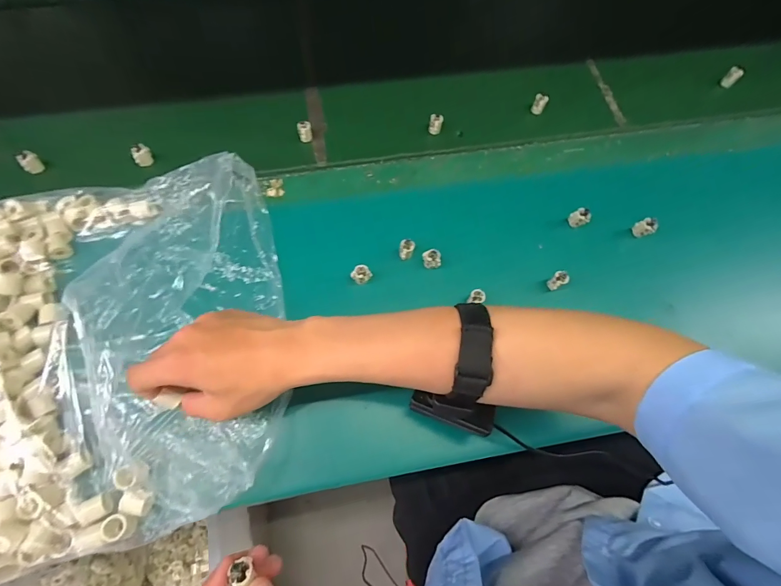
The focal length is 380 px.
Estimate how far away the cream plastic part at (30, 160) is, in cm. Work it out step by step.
Edges: (22, 151), (38, 174)
Real size: about 3.3 cm
Apparent size = sqrt((38 - 22)^2 + (174 - 151)^2) = 28 px
Distance from the camera = focal length * real size / apparent size = 380 * 3.3 / 28 = 44.8 cm
